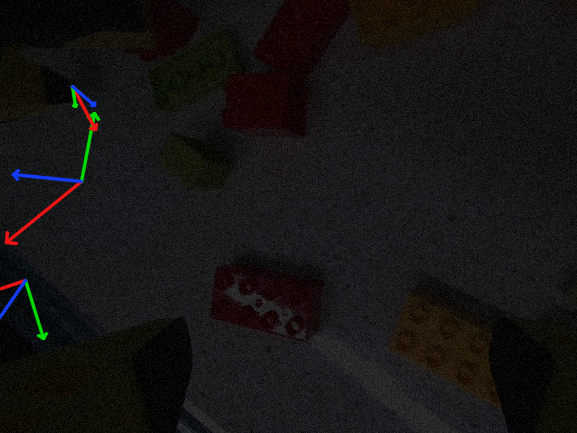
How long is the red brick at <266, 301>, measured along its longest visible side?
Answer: About 65 mm
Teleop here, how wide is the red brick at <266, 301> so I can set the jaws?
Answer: About 34 mm
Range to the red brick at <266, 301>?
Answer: About 231 mm
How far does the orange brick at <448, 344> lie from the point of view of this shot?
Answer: About 203 mm
